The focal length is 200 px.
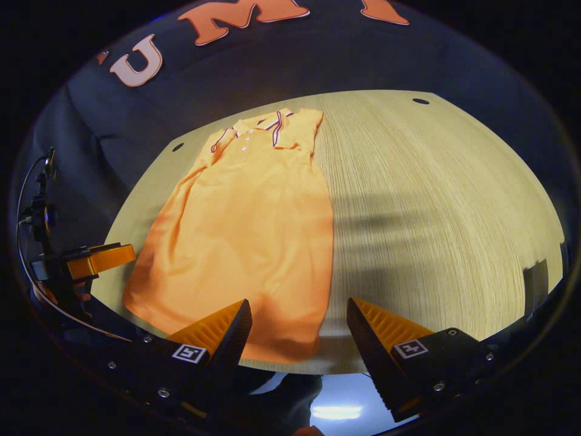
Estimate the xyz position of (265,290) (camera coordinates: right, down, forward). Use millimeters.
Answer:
(-25, 83, 182)

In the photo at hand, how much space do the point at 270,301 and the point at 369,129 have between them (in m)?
0.36

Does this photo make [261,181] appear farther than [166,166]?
No

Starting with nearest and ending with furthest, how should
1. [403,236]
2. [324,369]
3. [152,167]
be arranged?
1. [324,369]
2. [403,236]
3. [152,167]

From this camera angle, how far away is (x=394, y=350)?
0.195 feet

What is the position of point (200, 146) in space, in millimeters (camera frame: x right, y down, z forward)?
(-262, -237, 483)

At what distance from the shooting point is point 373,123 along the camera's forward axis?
0.33m

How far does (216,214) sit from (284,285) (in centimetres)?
15.9

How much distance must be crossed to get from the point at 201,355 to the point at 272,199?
0.22 m

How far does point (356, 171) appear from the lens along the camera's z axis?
0.837ft

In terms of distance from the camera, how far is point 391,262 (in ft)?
0.55

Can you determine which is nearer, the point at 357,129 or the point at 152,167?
the point at 357,129

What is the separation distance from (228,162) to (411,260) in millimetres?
352

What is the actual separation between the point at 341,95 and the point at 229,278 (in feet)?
2.05

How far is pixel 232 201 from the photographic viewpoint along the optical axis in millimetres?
279

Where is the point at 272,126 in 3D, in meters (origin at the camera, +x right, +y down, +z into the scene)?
(-0.041, -0.238, 0.401)

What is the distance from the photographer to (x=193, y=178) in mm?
352

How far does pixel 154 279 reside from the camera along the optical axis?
0.743ft

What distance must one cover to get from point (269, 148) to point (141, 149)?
70.2 centimetres

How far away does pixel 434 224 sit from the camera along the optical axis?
175 millimetres

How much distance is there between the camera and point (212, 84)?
1.518 ft

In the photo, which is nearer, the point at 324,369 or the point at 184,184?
the point at 324,369

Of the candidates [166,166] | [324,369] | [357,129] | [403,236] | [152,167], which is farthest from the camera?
[152,167]
